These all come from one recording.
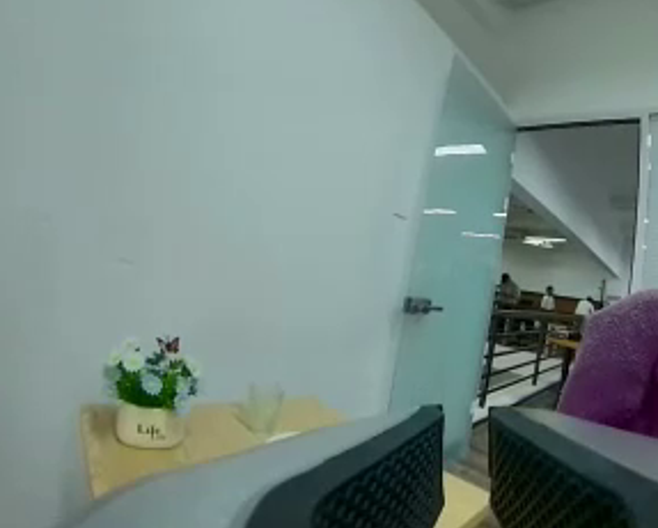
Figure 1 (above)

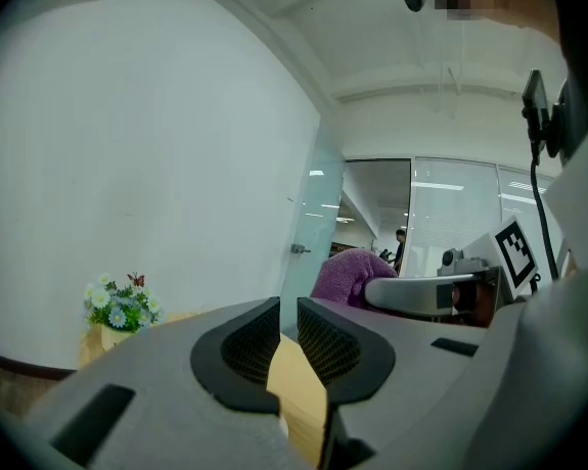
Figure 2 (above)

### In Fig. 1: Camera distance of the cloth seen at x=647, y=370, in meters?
0.09

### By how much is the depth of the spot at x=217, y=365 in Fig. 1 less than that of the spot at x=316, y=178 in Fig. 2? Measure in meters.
0.33

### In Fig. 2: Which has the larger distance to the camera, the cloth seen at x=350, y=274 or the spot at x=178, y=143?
spot at x=178, y=143

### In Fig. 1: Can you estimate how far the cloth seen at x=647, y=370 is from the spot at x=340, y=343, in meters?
1.41

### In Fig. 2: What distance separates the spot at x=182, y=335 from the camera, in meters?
0.06

